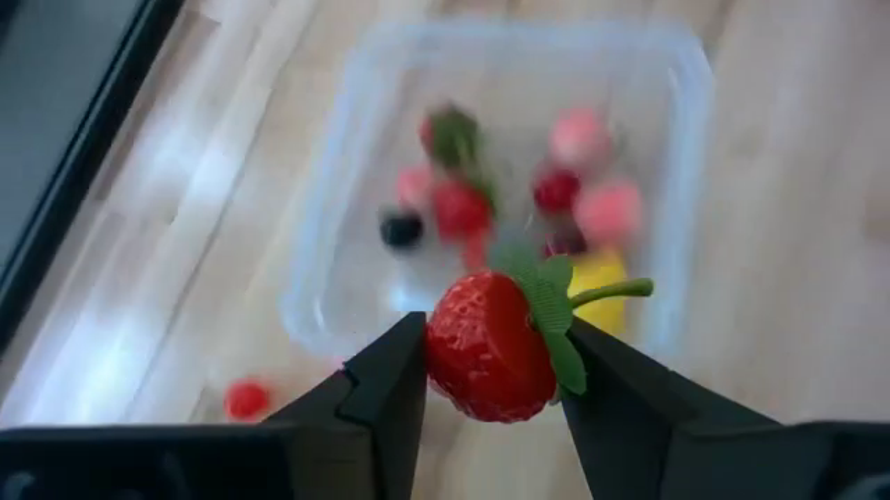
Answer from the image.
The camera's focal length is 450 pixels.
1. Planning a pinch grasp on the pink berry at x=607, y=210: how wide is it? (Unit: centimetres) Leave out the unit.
3.2
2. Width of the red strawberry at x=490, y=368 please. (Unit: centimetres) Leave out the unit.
2.3
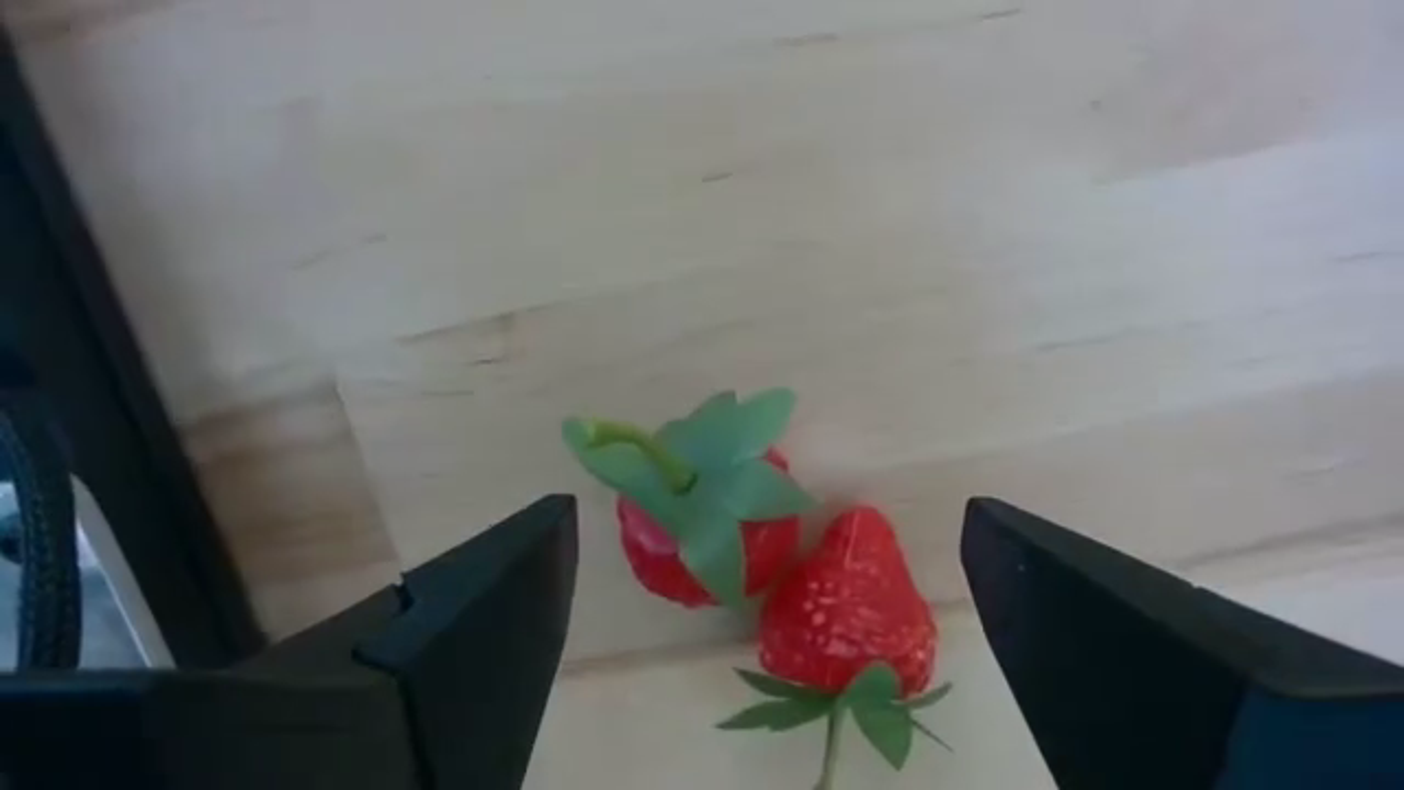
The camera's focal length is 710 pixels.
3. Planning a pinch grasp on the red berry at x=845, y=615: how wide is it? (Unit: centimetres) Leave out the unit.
2.8
